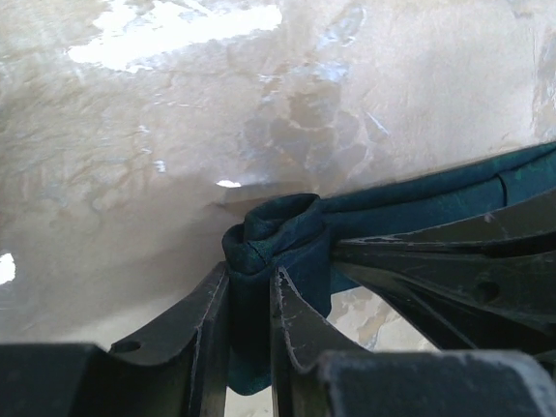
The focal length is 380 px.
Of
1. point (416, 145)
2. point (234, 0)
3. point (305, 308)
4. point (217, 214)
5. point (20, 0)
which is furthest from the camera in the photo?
point (416, 145)

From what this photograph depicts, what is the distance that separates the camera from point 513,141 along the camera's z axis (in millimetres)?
258

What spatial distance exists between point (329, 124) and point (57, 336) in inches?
6.08

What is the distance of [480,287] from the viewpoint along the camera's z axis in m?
0.126

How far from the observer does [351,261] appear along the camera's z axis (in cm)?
17.5

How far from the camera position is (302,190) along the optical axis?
0.190m

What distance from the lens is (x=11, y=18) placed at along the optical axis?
4.77 inches

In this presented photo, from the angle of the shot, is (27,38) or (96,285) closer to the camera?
(27,38)

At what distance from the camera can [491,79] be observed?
232 millimetres

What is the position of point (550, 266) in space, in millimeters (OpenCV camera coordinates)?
(79, 17, 109)

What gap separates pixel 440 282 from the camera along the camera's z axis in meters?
0.138

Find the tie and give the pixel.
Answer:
(280,227)

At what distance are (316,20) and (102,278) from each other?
5.77 inches

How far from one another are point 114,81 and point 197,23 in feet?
0.131

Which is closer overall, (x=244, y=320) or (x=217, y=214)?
(x=244, y=320)

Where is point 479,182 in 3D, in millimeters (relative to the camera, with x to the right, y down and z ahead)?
(126, -16, 237)

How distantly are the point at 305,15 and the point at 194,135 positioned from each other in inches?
2.87

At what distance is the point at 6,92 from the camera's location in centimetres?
12.5
